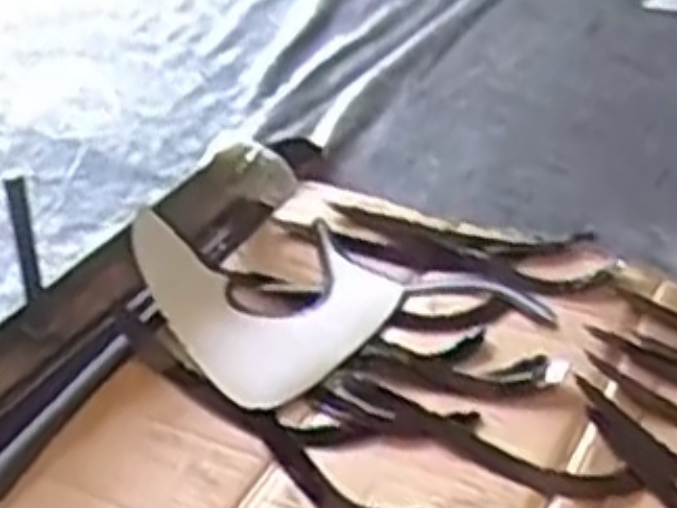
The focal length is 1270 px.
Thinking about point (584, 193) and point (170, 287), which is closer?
point (170, 287)

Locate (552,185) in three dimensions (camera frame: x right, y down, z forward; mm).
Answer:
(189, -61, 1109)

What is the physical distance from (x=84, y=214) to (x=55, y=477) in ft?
1.122

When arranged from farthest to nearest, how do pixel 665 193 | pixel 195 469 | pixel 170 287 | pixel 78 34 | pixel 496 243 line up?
pixel 78 34 → pixel 665 193 → pixel 496 243 → pixel 170 287 → pixel 195 469

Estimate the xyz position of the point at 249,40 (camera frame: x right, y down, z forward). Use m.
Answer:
(-0.100, -0.239, 1.421)

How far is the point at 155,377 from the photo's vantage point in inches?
34.01

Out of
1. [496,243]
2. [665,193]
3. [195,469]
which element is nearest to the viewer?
[195,469]

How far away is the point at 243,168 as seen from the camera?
1.032 m

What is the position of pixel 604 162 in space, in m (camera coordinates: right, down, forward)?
(0.243, -0.084, 1.146)

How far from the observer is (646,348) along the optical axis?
2.902ft

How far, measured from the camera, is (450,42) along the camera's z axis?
1.464 meters

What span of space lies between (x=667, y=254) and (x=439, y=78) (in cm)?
41.3

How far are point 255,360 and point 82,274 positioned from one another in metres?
0.136

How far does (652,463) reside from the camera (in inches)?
31.13

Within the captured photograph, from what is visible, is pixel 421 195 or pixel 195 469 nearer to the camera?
pixel 195 469

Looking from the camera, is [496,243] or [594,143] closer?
[496,243]

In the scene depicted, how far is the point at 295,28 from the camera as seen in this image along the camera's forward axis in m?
1.425

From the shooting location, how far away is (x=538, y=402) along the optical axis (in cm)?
83.4

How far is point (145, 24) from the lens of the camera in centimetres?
142.2

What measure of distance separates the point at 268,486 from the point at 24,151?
518 millimetres

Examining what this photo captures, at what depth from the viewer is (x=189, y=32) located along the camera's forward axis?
1.407 meters

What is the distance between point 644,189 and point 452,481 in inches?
18.04

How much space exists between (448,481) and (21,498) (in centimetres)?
26.0
